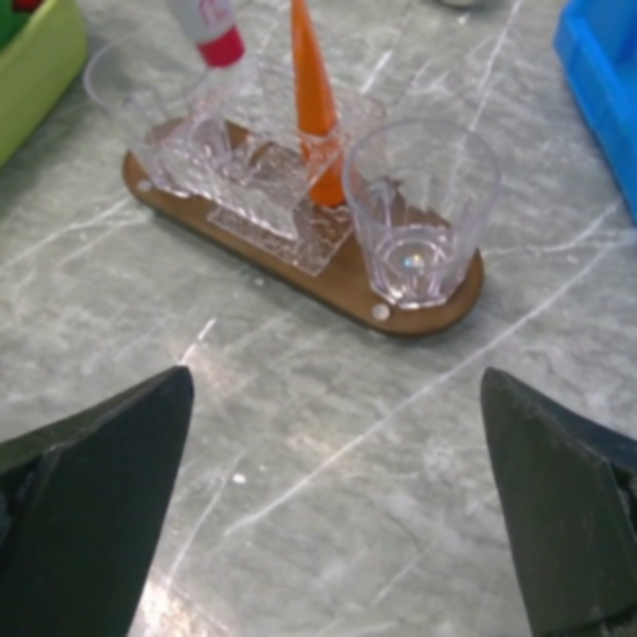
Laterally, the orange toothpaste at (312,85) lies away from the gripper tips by 18 millimeters to the left.
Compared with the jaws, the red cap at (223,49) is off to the left.
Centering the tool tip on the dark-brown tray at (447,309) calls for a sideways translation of 66 millimeters to the right.
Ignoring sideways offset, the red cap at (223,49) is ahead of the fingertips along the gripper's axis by 227 millimeters.
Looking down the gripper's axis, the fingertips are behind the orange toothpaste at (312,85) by 197 millimeters.
